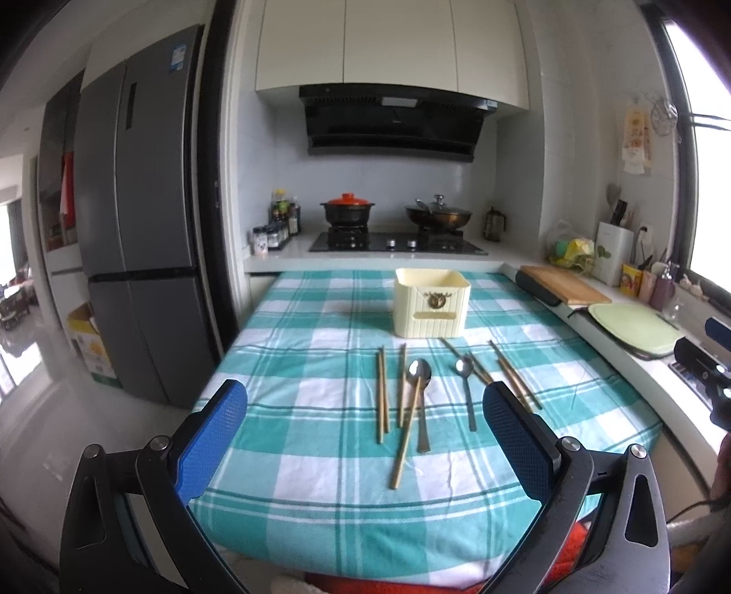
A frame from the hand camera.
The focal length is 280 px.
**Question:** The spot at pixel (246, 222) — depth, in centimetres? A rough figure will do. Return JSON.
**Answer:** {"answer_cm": 105}

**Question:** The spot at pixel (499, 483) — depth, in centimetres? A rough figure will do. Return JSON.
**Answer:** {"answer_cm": 28}

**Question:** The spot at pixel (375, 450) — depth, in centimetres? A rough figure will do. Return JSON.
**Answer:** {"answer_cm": 35}

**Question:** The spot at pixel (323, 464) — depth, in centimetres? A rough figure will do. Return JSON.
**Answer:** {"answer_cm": 33}

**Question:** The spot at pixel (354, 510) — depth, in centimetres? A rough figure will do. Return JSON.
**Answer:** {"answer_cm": 26}

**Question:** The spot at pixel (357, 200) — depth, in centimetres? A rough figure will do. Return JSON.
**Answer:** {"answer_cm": 122}

